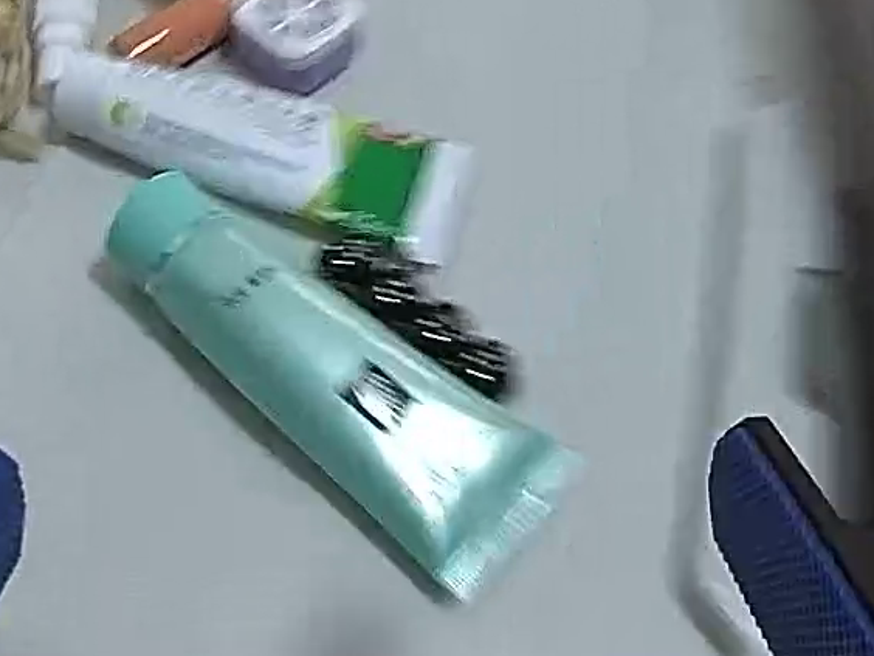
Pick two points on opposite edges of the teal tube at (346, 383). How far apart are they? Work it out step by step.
True size ~ 12.1 cm
Endpoints: (133, 190), (518, 538)
Size in pixels = sqrt((518 - 133)**2 + (538 - 190)**2) = 519 px
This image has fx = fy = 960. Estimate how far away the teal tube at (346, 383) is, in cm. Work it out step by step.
Depth = focal length * true size / size in pixels = 960 * 12.1 / 519 = 22.4 cm
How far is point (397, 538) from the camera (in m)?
0.202
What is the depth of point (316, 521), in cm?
20.8
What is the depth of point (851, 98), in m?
0.304
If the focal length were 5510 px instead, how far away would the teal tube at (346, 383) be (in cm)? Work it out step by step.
Depth = focal length * true size / size in pixels = 5510 * 12.1 / 519 = 128.5 cm
